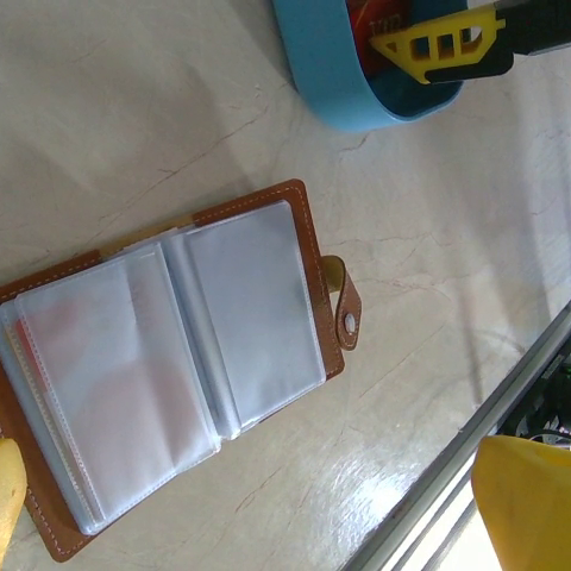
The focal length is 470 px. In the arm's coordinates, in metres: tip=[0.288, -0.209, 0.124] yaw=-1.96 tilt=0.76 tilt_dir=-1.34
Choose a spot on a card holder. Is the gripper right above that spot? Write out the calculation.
Card holder: pixel (167, 357)
Going straight down, the gripper lands at: (84, 377)
Error right in the image ≈ 0.033 m
Error up in the image ≈ 0.003 m
Image right, in the arm's axes = (cos(yaw), sin(yaw)) = (cos(-1.96), sin(-1.96)) = (-0.379, -0.925)
Image up, in the arm's axes = (-sin(yaw), cos(yaw)) = (0.925, -0.379)
Move = error right · image right + error up · image up = 0.033 · (-0.379, -0.925) + 0.003 · (0.925, -0.379) = (-0.010, -0.032) m
Goal = tip + move = (0.288, -0.209) + (-0.010, -0.032) = (0.278, -0.241) m
Distance to move = √((-0.010)² + (-0.032)²) = 0.034 m
Lined up (within 0.02 m)? 0.034 ≥ 0.02, so no
